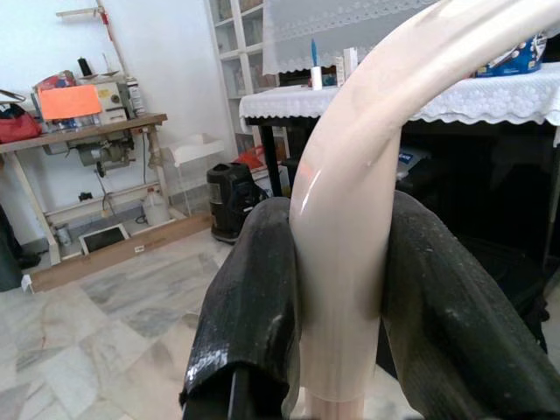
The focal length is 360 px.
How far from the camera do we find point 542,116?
3.039 feet

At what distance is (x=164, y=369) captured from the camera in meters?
1.142

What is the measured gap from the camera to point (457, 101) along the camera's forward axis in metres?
1.074

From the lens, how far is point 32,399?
111.2cm

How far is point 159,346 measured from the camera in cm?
124.8

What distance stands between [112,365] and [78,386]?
4.26 inches

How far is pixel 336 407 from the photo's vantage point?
98 mm

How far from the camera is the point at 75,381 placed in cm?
114.7

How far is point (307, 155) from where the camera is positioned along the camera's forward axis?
6.8cm

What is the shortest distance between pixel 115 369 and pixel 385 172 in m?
1.370

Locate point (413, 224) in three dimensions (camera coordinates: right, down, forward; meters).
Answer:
(0.026, 0.004, 0.070)

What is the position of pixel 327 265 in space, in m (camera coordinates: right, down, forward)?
(0.009, 0.013, 0.071)

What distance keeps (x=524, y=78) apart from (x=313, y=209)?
1.128m

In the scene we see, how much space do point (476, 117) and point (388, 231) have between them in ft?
3.770

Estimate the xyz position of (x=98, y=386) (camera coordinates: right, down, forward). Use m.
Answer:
(-0.587, 0.586, 1.117)

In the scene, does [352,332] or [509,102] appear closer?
[352,332]

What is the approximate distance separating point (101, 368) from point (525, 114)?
59.93 inches

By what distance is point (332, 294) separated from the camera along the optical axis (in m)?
0.075

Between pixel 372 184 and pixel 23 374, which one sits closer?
pixel 372 184

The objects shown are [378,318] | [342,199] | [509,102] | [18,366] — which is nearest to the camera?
[342,199]

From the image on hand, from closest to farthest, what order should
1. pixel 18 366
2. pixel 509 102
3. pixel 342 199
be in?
1. pixel 342 199
2. pixel 509 102
3. pixel 18 366
